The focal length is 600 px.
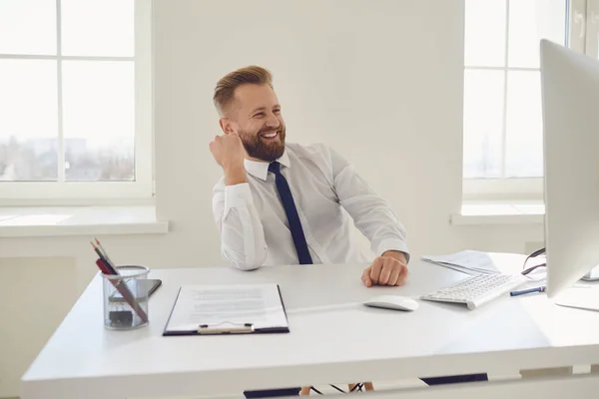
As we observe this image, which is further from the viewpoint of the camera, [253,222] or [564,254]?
[253,222]

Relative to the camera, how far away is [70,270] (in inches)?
94.7

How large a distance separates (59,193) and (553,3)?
2.49 metres

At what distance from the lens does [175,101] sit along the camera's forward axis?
2.37 meters

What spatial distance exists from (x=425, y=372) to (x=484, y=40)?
2.35 meters

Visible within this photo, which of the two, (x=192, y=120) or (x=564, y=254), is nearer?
(x=564, y=254)

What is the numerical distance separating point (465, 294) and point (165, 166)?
4.86 ft

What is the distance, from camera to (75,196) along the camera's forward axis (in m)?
2.62

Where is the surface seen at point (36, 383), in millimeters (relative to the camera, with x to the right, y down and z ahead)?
(-355, 249, 805)

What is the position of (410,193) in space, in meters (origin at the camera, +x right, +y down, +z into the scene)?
(0.48, -0.03, 2.59)

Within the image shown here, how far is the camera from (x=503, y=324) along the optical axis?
1.08 m

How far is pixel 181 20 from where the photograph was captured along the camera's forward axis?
7.73 feet

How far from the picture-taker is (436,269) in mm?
1578

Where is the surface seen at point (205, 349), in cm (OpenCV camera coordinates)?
(-15, 24, 94)

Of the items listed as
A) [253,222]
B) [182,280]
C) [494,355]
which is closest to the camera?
[494,355]

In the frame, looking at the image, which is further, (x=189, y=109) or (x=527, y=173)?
(x=527, y=173)

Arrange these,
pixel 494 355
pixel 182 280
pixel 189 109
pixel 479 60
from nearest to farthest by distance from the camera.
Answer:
pixel 494 355 → pixel 182 280 → pixel 189 109 → pixel 479 60

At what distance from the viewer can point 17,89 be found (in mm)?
2561

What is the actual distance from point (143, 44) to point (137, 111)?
0.95 ft

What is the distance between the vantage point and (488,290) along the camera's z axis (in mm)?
1276

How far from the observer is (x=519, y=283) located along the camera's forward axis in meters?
1.38

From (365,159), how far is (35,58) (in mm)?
1474

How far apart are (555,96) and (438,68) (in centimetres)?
161
